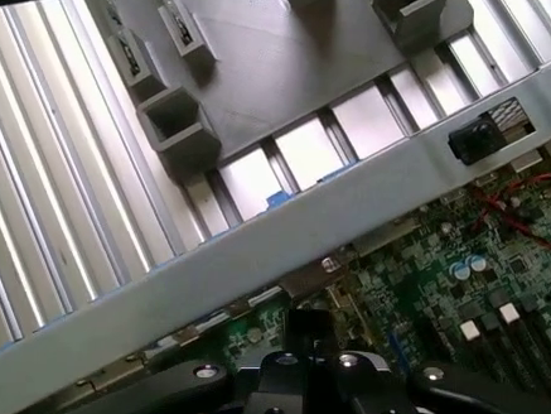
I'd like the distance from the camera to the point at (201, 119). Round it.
The depth is 0.30 meters.
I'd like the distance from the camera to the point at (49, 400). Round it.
The depth is 0.17 meters.
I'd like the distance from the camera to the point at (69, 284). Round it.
The depth is 0.32 meters.
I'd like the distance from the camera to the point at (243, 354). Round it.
The depth is 0.28 meters.
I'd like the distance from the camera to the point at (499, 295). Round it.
The depth is 0.25 meters.
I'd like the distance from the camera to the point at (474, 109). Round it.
The depth is 0.12 meters.
